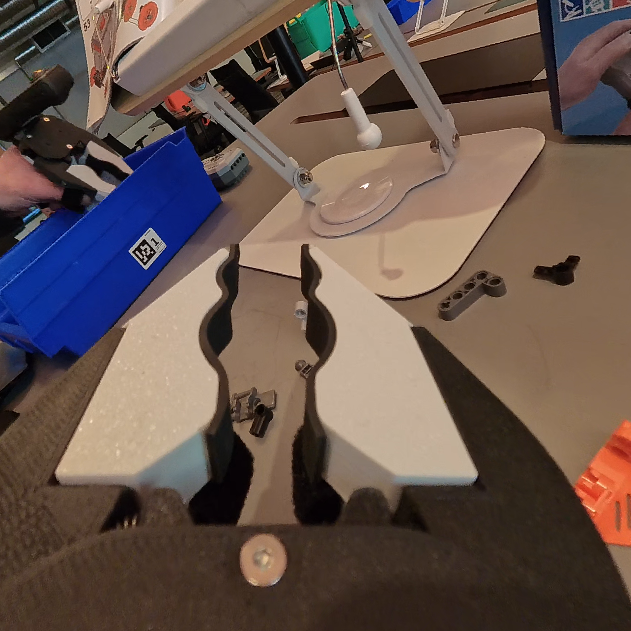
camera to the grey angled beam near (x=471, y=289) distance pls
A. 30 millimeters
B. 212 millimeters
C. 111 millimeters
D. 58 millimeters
B. 212 millimeters

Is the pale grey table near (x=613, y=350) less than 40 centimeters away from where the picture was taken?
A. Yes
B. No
A. Yes

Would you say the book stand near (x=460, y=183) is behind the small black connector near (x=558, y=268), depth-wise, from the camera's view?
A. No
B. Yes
B. Yes

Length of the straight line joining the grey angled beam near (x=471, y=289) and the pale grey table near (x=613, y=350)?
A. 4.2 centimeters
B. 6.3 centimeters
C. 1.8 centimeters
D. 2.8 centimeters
B. 6.3 centimeters

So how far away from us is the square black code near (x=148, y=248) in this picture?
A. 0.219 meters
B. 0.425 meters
B. 0.425 meters

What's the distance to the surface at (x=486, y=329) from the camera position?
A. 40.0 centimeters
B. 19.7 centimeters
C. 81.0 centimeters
B. 19.7 centimeters

